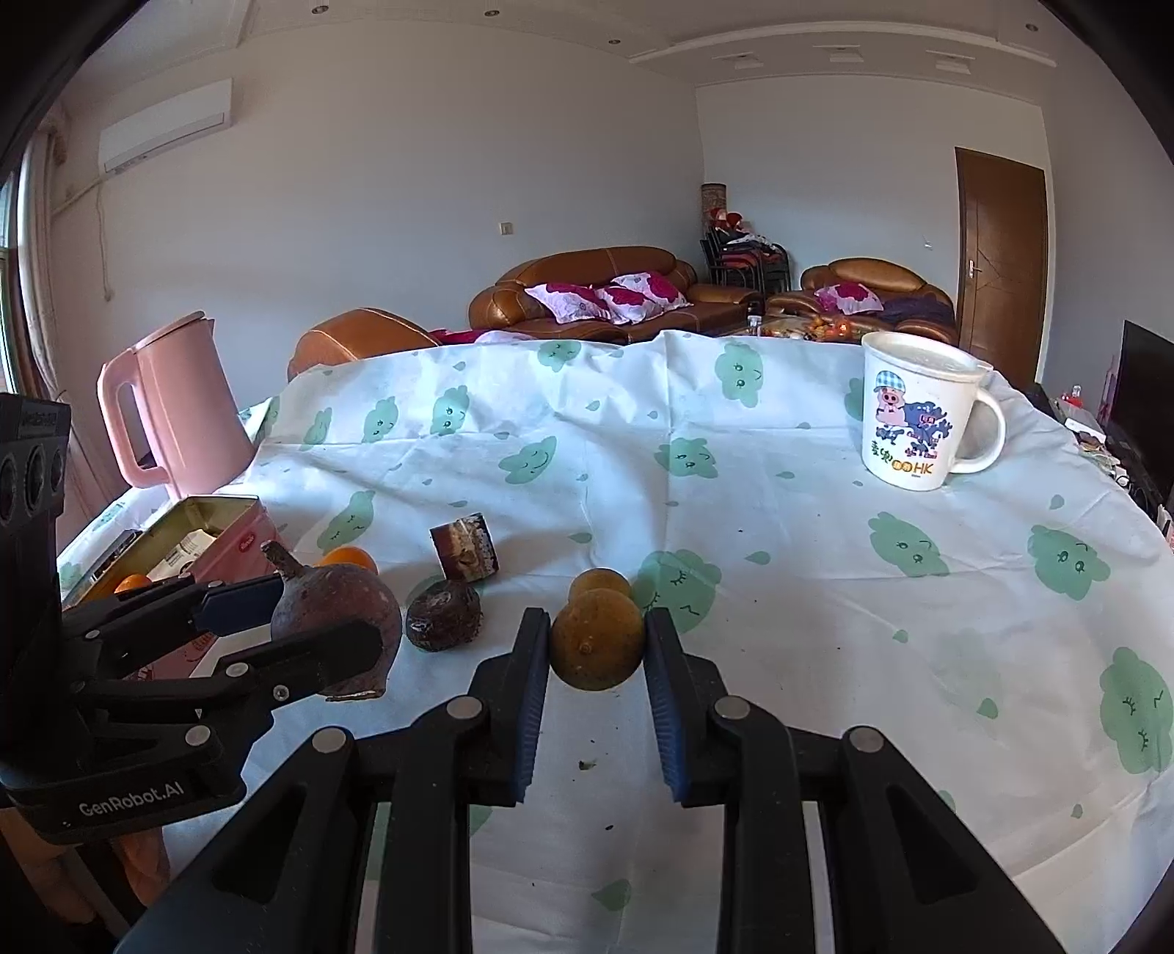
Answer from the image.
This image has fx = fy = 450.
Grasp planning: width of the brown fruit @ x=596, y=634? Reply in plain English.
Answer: Just about 0.9 inches.
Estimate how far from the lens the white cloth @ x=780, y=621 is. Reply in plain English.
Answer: It's 7.5 inches away.
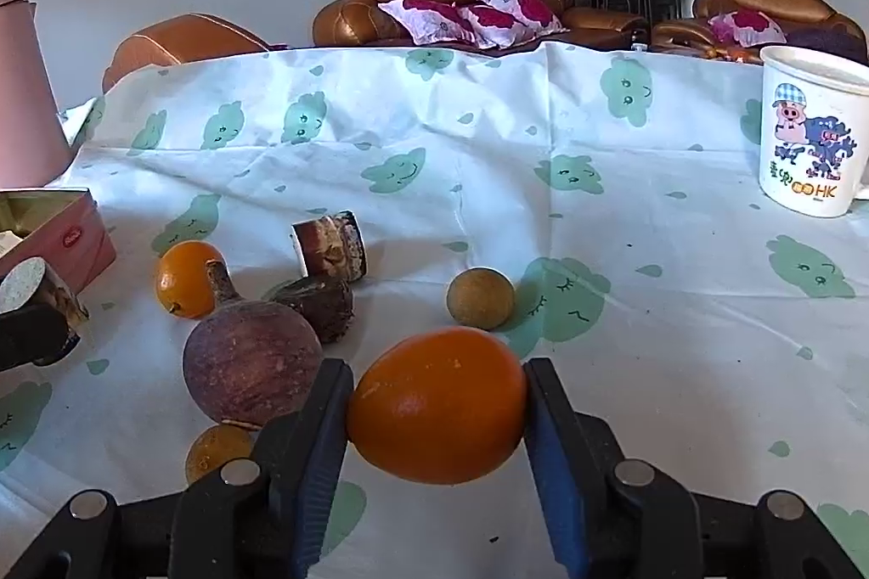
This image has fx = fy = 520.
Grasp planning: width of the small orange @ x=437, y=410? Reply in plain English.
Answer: Just about 1.4 inches.
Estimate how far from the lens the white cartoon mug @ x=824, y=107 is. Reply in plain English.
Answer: It's 9.4 inches away.
